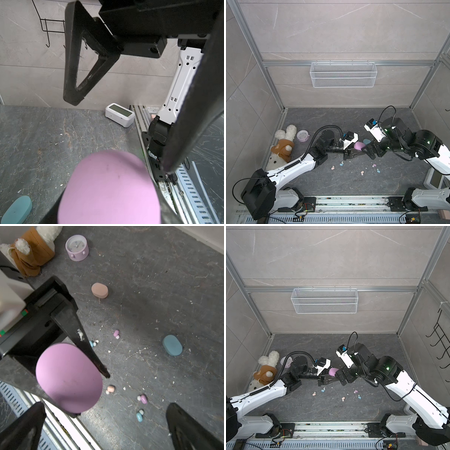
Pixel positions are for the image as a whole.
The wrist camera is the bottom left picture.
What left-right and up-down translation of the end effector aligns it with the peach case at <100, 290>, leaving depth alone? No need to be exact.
left by 16 mm; up by 14 mm
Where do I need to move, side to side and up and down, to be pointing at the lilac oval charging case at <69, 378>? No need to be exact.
left by 28 mm; up by 11 mm
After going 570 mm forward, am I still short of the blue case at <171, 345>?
no
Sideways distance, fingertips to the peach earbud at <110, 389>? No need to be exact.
right by 16 mm
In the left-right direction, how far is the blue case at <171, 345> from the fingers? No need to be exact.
right by 195 mm
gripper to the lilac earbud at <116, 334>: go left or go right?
right
